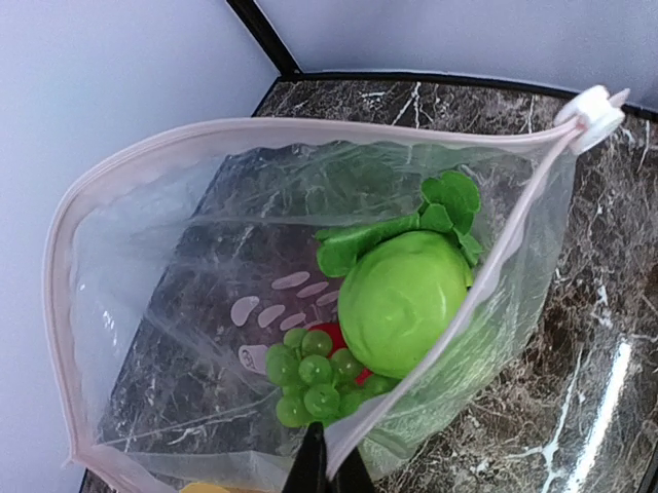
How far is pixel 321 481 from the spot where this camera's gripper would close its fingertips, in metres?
0.029

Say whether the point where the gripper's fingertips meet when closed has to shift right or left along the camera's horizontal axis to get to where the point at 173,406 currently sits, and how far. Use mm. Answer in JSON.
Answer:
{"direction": "left", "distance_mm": 215}

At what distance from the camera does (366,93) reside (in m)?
0.522

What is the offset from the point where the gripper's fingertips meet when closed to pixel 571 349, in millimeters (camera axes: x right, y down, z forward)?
(238, 44, 178)

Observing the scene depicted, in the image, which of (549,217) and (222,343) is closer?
(549,217)

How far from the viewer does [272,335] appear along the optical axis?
0.418 metres

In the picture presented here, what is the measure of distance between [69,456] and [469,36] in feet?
3.226

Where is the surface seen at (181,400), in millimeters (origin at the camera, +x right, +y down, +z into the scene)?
(-197, 215, 442)

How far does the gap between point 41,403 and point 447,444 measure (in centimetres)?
60.9

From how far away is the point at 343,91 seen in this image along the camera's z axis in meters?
0.547

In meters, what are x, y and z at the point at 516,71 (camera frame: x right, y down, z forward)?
(0.308, -0.278, 0.448)

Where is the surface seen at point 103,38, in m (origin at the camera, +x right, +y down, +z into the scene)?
(-0.318, -0.307, 0.385)

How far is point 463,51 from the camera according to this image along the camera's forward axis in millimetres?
469

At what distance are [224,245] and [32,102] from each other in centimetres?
35.7

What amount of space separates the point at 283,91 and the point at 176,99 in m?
0.203

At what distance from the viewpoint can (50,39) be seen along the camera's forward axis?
324mm

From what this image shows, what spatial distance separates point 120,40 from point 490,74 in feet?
1.913

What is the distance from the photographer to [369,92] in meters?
0.519

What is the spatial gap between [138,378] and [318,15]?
0.683 meters

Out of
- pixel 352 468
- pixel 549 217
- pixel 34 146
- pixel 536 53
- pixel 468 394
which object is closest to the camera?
pixel 352 468

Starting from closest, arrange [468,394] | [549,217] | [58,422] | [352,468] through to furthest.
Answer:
1. [352,468]
2. [468,394]
3. [549,217]
4. [58,422]

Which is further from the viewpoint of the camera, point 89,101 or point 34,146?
point 89,101

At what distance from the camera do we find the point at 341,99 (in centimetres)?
54.1

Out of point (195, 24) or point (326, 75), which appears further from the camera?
point (326, 75)

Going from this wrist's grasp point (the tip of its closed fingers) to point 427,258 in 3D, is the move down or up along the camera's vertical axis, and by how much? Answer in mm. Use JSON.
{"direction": "up", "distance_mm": 49}

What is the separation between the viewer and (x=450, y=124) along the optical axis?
0.430 meters

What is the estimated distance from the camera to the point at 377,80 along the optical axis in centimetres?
52.3
